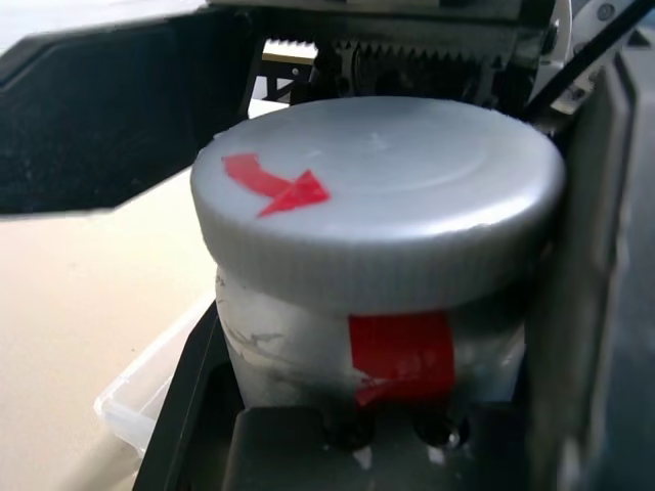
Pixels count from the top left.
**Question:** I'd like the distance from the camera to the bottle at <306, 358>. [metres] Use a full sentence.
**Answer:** From where the picture was taken, the bottle at <306, 358> is about 0.064 metres away.

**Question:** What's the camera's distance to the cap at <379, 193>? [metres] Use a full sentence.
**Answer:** The camera depth at the cap at <379, 193> is 0.058 metres.

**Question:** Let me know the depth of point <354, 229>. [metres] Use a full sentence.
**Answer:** The camera sees point <354, 229> at a depth of 0.052 metres.

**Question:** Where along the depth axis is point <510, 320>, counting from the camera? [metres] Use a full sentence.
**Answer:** Point <510, 320> sits 0.066 metres from the camera.

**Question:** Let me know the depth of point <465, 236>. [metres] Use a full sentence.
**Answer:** The camera sees point <465, 236> at a depth of 0.051 metres.

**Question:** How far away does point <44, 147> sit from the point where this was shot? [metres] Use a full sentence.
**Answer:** Measured from the camera, point <44, 147> is 0.084 metres away.

